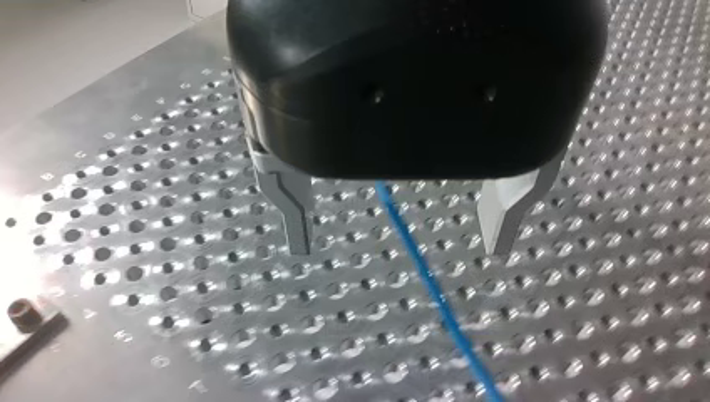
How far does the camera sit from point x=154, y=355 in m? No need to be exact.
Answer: 0.20 m.
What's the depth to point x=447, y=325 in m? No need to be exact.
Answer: 0.22 m.
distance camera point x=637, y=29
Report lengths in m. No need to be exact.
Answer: 0.41 m.
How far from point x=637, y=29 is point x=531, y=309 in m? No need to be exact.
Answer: 0.31 m.
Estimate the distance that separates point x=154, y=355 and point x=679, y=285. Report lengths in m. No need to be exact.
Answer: 0.24 m.
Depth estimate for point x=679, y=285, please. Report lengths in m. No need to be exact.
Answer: 0.24 m.
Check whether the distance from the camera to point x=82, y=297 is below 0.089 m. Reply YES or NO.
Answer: NO.
